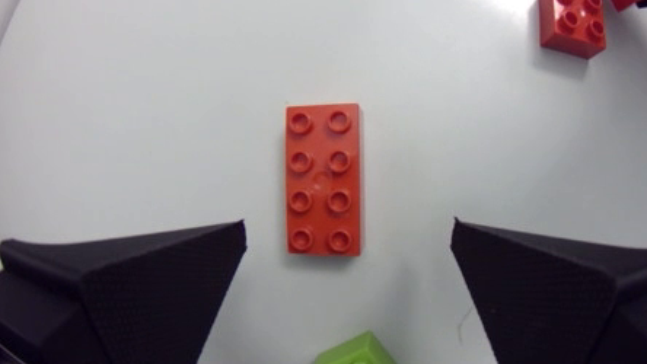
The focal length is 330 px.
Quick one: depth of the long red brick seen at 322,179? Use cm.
Roughly 13.5 centimeters
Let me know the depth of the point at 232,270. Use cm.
Roughly 10.6 centimeters
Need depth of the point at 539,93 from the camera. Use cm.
Roughly 13.0 centimeters
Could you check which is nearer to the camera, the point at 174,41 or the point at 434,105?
The point at 434,105
